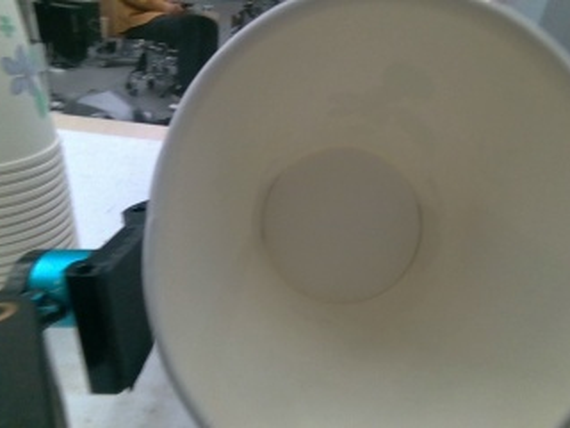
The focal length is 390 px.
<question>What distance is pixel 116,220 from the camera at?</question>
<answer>about 13.1 in</answer>
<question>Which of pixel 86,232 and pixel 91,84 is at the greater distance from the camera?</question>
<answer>pixel 91,84</answer>
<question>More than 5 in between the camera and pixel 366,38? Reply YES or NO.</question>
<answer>NO</answer>
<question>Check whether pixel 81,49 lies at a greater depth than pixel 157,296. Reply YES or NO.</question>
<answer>YES</answer>
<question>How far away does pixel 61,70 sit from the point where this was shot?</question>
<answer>about 117.9 in</answer>
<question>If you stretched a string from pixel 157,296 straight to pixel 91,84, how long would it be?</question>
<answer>about 124.6 in</answer>
